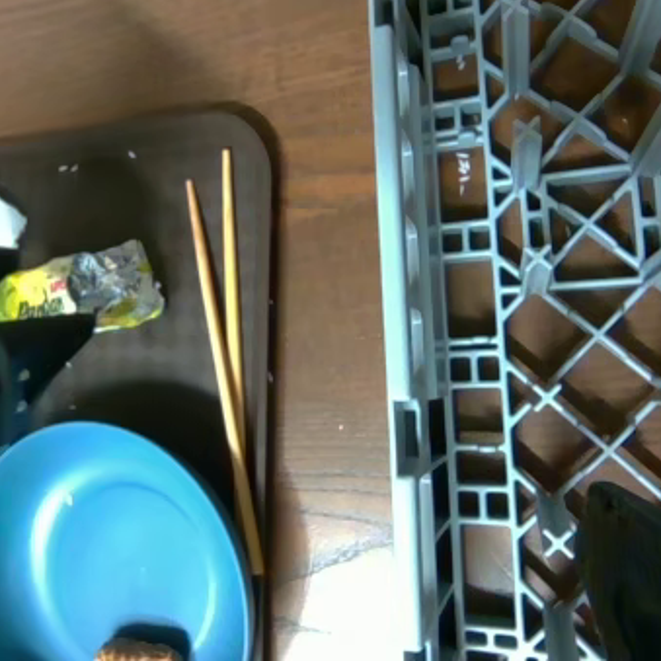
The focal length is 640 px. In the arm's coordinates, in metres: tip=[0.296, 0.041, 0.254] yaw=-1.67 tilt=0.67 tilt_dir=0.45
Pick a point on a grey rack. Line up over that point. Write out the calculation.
Grey rack: pixel (466, 492)
Spot straight below the gripper: (428, 446)
Offset right in the picture ≈ 0.010 m
Offset up in the picture ≈ -0.027 m
Picture right, in the arm's axes = (cos(yaw), sin(yaw)) = (cos(-1.67), sin(-1.67)) = (-0.099, -0.995)
Picture up, in the arm's axes = (-sin(yaw), cos(yaw)) = (0.995, -0.099)
Move = offset right × picture right + offset up × picture up = 0.010 × (-0.099, -0.995) + (-0.027) × (0.995, -0.099) = (-0.028, -0.007) m
New position = tip + move = (0.296, 0.041) + (-0.028, -0.007) = (0.268, 0.034) m
Length of the move = √((-0.028)² + (-0.007)²) = 0.029 m
Lined up before the move (within 0.02 m)? 0.029 ≥ 0.02, so no
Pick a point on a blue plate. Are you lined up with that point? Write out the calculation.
Blue plate: pixel (98, 556)
Spot straight below the gripper: (428, 446)
Offset right in the picture ≈ -0.219 m
Offset up in the picture ≈ -0.085 m
Picture right, in the arm's axes = (cos(yaw), sin(yaw)) = (cos(-1.67), sin(-1.67)) = (-0.099, -0.995)
Picture up, in the arm's axes = (-sin(yaw), cos(yaw)) = (0.995, -0.099)
Move = offset right × picture right + offset up × picture up = -0.219 × (-0.099, -0.995) + (-0.085) × (0.995, -0.099) = (-0.063, 0.226) m
New position = tip + move = (0.296, 0.041) + (-0.063, 0.226) = (0.233, 0.267) m
Length of the move = √((-0.063)² + 0.226²) = 0.235 m
Lined up (within 0.02 m)? 0.235 ≥ 0.02, so no
